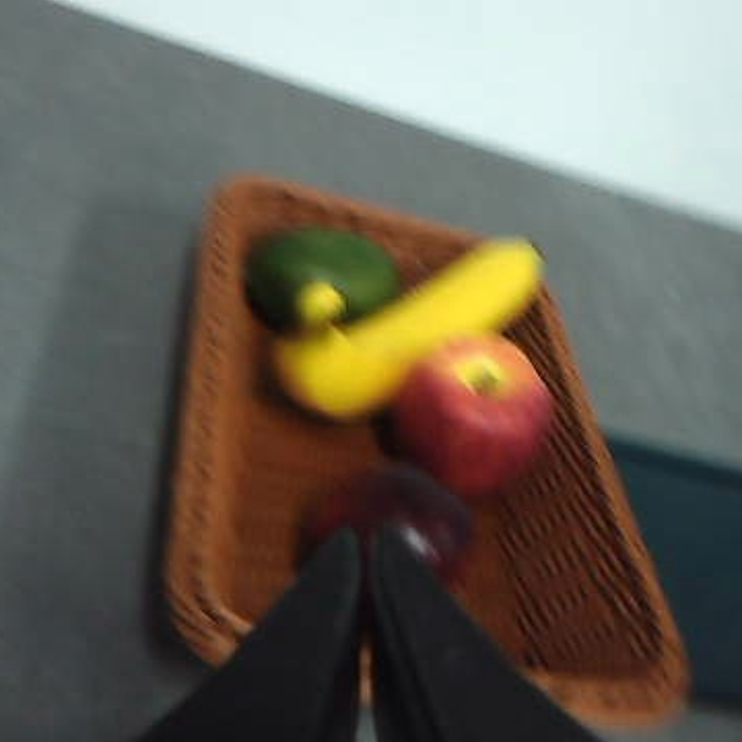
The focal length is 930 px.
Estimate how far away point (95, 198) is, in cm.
53.5
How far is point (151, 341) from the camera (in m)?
0.463
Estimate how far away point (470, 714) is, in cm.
7.8
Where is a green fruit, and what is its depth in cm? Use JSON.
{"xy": [322, 271], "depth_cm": 46.3}
